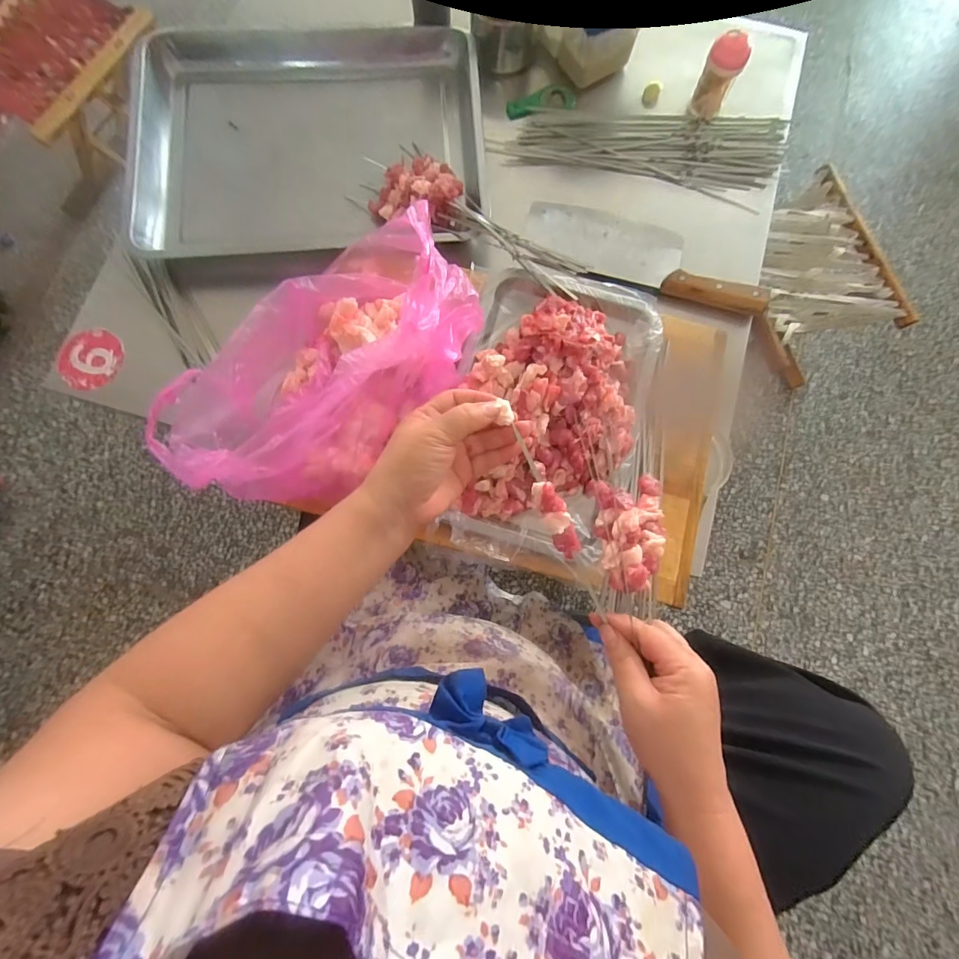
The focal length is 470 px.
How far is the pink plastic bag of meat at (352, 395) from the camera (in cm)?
45.2
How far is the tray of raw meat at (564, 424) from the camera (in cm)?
50.4
